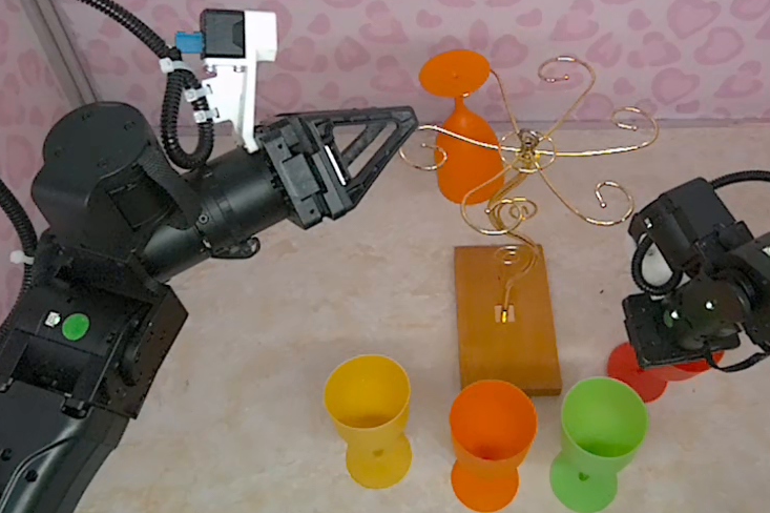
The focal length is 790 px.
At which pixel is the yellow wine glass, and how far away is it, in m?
(369, 398), 0.836 m
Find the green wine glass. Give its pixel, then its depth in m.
(605, 425), 0.818 m
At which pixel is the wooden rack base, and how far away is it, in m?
(505, 334), 0.990 m
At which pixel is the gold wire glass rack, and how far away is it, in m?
(502, 212), 0.843 m
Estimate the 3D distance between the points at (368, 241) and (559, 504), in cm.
42.6
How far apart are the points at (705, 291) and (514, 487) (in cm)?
38.7
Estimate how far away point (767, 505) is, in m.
0.866
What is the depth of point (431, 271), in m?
1.059
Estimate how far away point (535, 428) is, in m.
0.753
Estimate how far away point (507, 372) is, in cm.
95.0
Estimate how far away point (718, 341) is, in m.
0.683
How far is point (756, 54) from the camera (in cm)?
116.5
